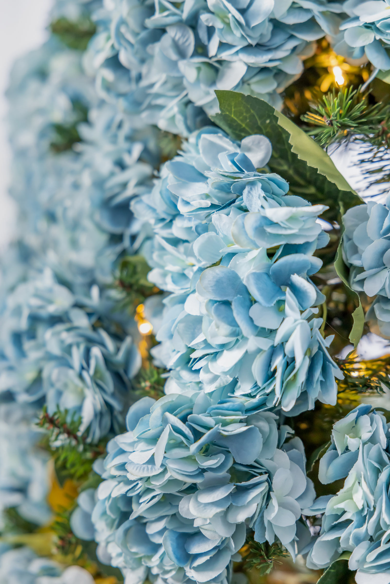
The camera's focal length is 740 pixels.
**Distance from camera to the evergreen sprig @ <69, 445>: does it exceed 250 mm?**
yes

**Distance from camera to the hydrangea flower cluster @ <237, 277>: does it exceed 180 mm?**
yes

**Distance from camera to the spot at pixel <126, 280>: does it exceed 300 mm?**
yes

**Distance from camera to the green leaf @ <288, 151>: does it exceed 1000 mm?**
no

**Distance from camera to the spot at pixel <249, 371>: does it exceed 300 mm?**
yes

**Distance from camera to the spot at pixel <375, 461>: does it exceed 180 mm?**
yes

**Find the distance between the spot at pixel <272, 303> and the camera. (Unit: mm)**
The spot at pixel <272, 303> sits 392 mm from the camera.

